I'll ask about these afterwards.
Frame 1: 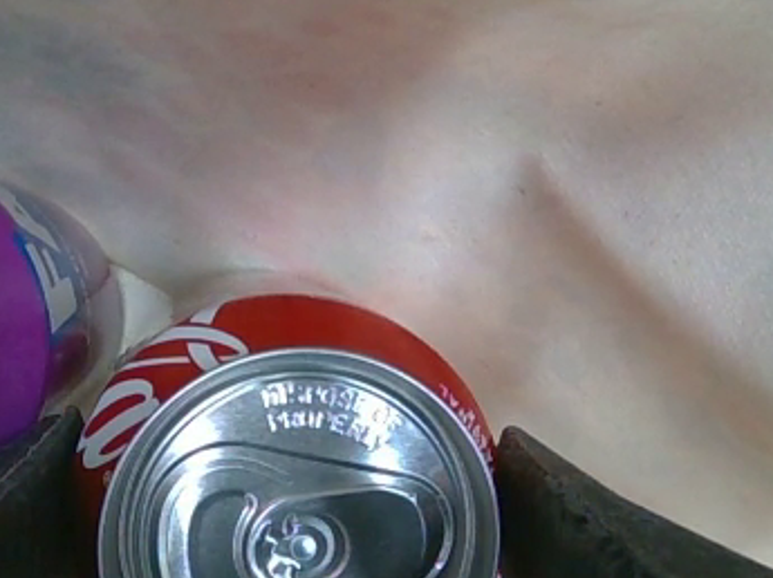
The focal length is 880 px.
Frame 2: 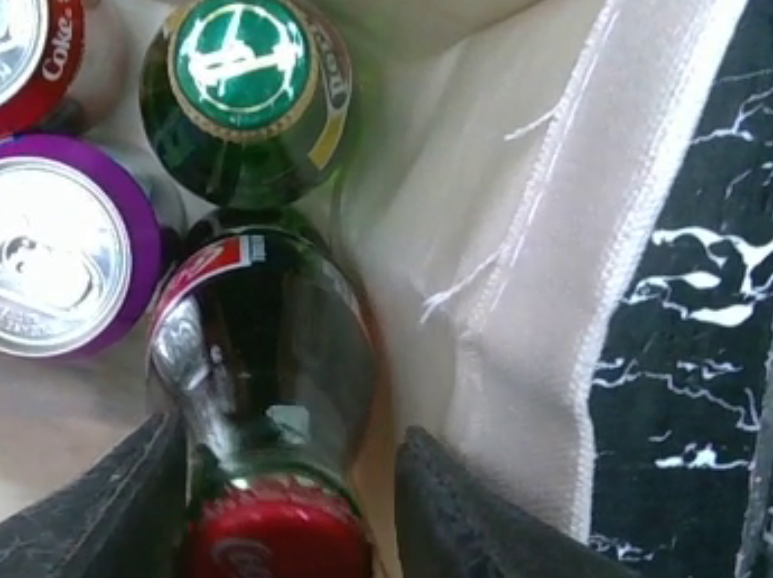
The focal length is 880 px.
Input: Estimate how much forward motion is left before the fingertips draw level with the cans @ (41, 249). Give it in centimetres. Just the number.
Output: 8.6
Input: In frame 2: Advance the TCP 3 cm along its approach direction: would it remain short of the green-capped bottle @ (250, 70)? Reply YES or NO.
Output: YES
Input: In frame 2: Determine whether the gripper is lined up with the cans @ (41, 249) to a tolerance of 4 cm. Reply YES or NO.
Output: NO
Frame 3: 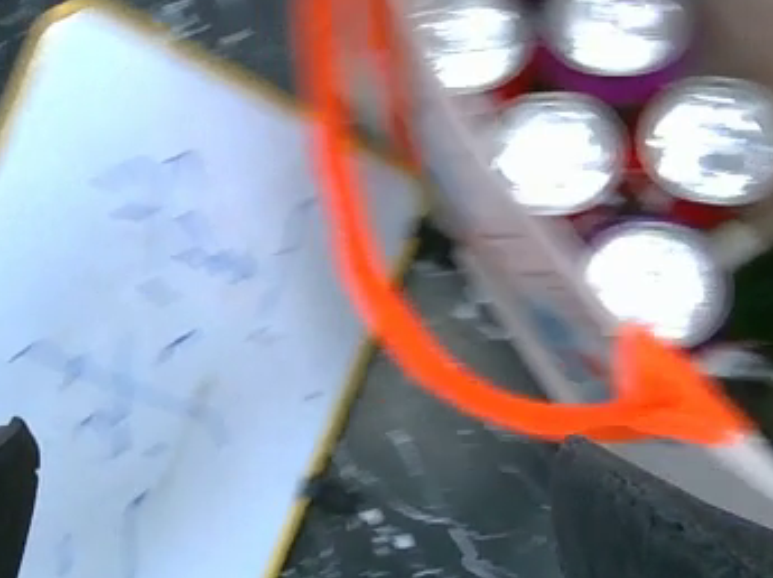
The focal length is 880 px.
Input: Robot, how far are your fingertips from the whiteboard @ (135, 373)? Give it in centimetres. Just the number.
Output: 28.6
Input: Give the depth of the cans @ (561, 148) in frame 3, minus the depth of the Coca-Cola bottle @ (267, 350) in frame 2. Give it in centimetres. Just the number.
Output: 21.0
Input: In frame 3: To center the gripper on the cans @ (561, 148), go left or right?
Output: right
